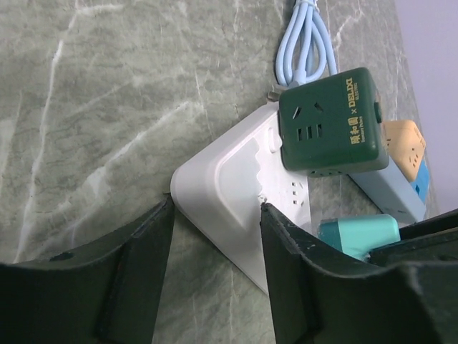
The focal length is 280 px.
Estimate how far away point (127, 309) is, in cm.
8.4
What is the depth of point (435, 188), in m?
0.630
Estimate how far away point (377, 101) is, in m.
0.164
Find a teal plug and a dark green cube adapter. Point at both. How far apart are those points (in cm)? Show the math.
Teal plug: pixel (353, 236), depth ≈ 16.4 cm
Dark green cube adapter: pixel (330, 116), depth ≈ 16.9 cm
Gap across the image ≈ 7.2 cm
Depth gap = 16.9 − 16.4 = 0.5 cm
Distance = √(gap across the image² + depth gap²) = √(7.2² + 0.5²) = 7.2 cm
